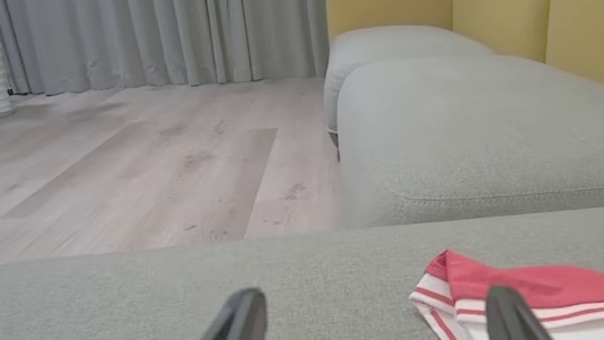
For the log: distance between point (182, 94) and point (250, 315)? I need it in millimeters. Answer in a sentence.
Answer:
Point (250, 315) lies at a distance from point (182, 94) of about 3420 mm.
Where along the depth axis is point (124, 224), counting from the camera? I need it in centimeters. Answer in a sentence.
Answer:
Looking through the camera, point (124, 224) is about 153 cm away.
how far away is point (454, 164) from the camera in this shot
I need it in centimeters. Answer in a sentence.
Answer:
Along the camera's viewing axis, point (454, 164) is 67 cm out.
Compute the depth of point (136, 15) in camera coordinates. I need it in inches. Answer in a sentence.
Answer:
Measured from the camera, point (136, 15) is 145 in away.
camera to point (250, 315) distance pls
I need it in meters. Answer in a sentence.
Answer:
Seen from the camera, point (250, 315) lies at a depth of 0.09 m.
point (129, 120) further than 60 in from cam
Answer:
yep
